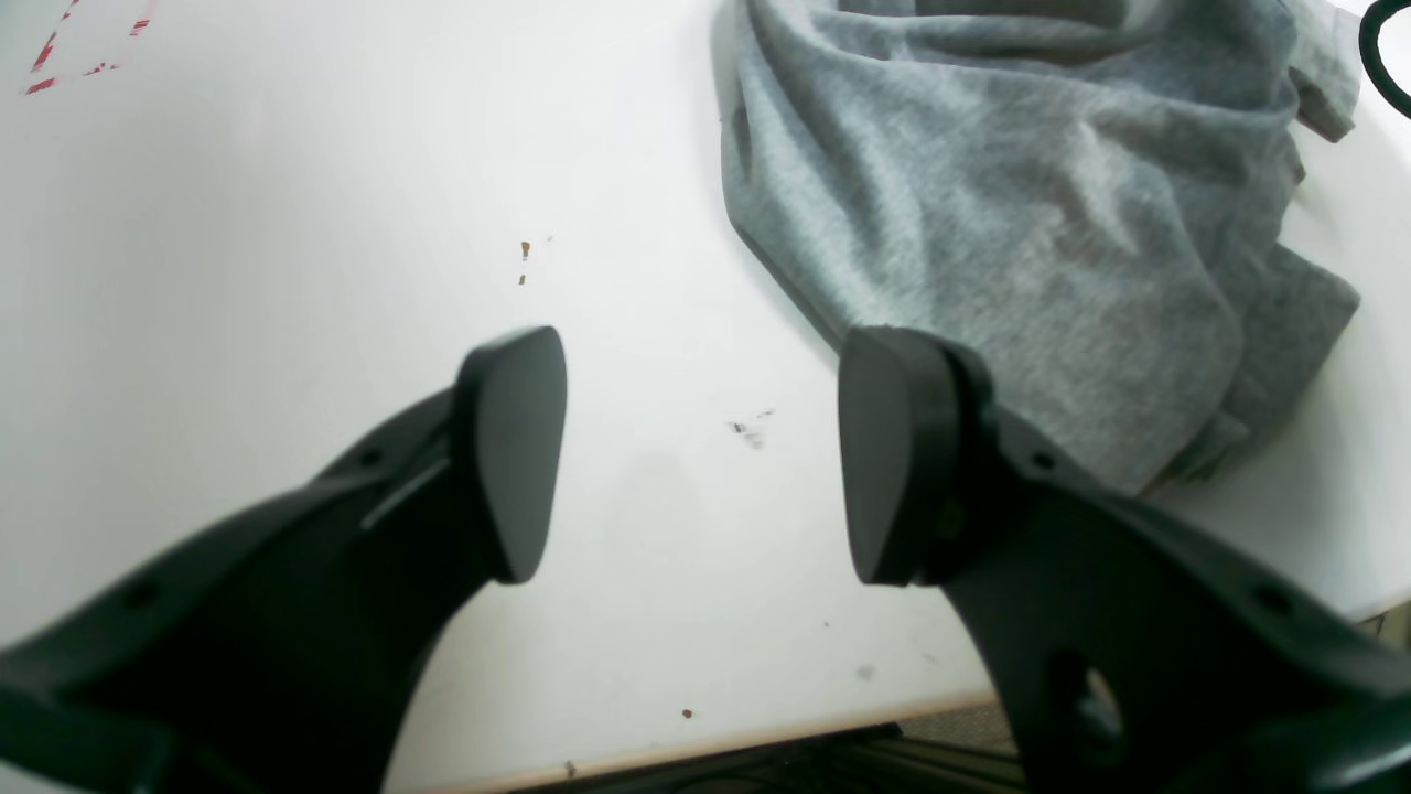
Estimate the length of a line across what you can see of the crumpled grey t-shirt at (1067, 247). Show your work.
Physical size: about 21.8 cm
Edge pixels: (750, 247), (1284, 247)
Apparent size = 1284 - 750 = 534 px
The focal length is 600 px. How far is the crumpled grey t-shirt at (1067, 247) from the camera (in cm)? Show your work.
Depth = focal length * physical size / apparent size = 600 * 21.8 / 534 = 24.5 cm
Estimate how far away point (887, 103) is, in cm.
24.7
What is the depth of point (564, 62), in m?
0.32
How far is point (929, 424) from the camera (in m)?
0.08
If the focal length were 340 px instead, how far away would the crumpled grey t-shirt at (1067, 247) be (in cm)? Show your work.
Depth = focal length * physical size / apparent size = 340 * 21.8 / 534 = 13.9 cm
